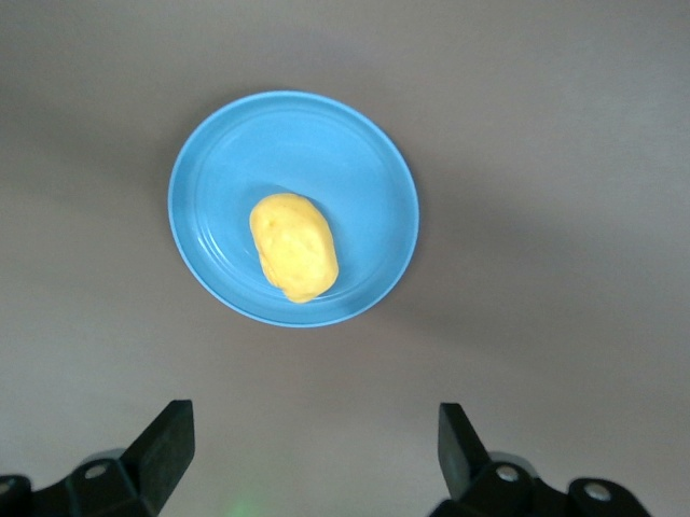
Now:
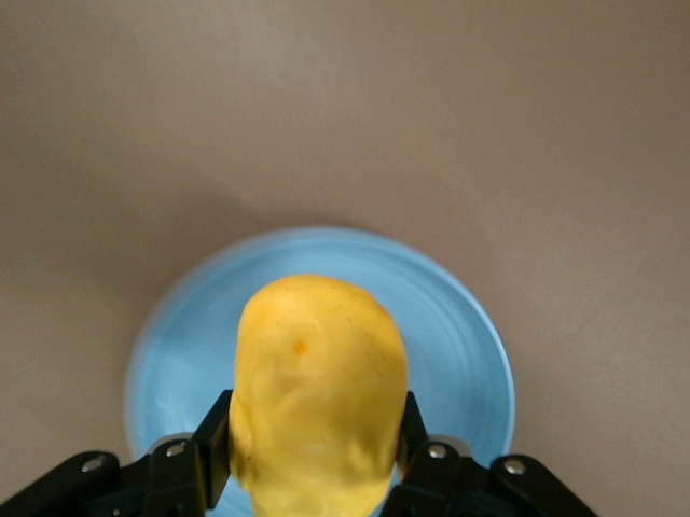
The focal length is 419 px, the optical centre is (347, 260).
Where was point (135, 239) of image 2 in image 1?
[133, 141]
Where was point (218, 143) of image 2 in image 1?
[156, 55]
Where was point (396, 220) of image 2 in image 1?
[294, 70]
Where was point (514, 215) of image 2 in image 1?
[380, 37]
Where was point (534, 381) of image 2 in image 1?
[436, 162]
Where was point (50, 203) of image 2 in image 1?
[73, 133]
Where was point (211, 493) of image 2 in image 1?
on the gripper
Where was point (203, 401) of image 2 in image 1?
[215, 234]
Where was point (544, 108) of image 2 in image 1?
out of view
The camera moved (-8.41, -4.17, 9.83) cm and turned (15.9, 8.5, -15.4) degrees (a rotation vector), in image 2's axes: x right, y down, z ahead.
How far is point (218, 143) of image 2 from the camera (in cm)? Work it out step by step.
Match in image 1: (156, 55)
Lens distortion: small
Corrected for the turn = (156, 55) rotated by (-15.9, -8.5, 15.4) degrees = (147, 127)
Shift in x = 147 − 218 = -71 px
Pixels from centre = 147 − 347 = -200 px
Depth = (focal length × move right − pixels from centre × move ahead) ÷ shift = (419 × (-8.41) − (-200) × 9.83) ÷ (-71) = (-3523.79 − (-1966)) ÷ (-71) = -1557.79 ÷ (-71) = 21.9 cm
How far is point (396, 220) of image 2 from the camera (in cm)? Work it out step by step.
Match in image 1: (294, 70)
Lens distortion: small
Corrected for the turn = (294, 70) rotated by (-15.9, -8.5, 15.4) degrees = (272, 179)
Shift in x = 272 − 396 = -124 px
Pixels from centre = 272 − 347 = -75 px
Depth = (focal length × move right − pixels from centre × move ahead) ÷ shift = (419 × (-8.41) − (-75) × 9.83) ÷ (-124) = (-3523.79 − (-737.25)) ÷ (-124) = -2786.54 ÷ (-124) = 22.5 cm
